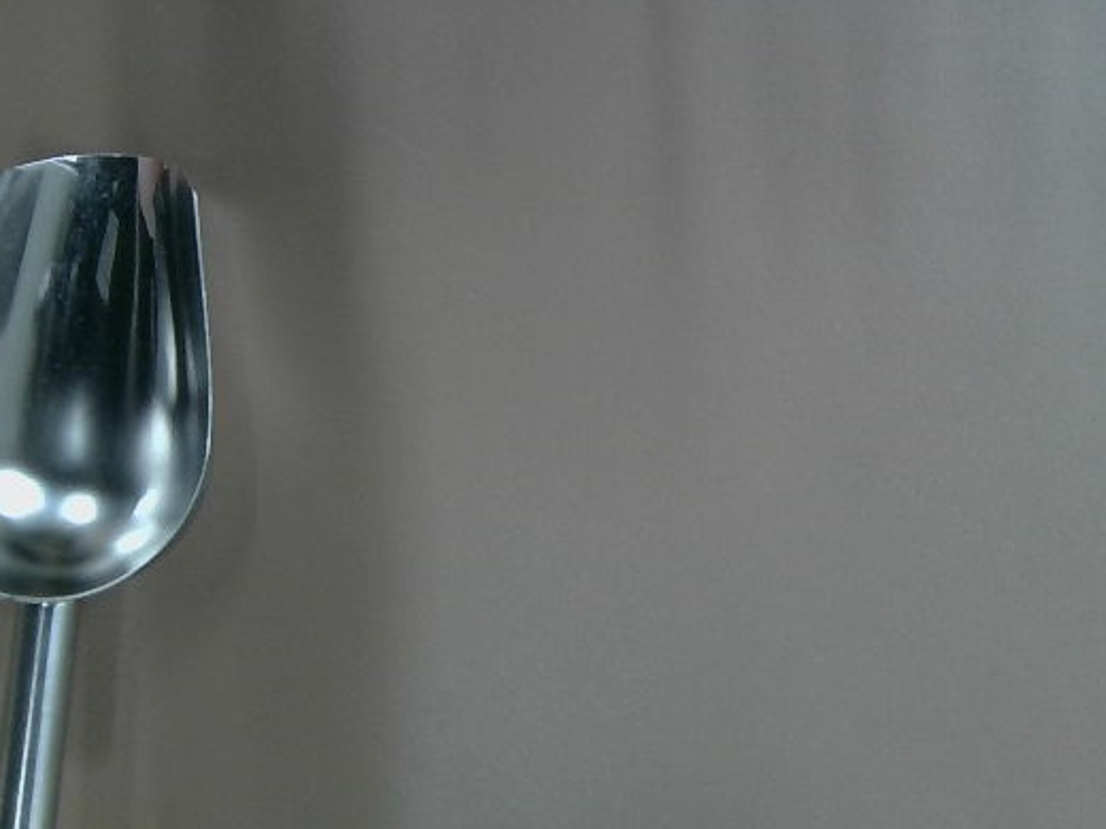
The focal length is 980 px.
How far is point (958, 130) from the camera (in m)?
0.345
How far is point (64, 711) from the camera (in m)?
0.306
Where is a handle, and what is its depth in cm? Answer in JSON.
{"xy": [45, 628], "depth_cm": 30.5}
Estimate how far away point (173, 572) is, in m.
0.351
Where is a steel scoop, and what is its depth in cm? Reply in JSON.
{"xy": [54, 441], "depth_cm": 30.6}
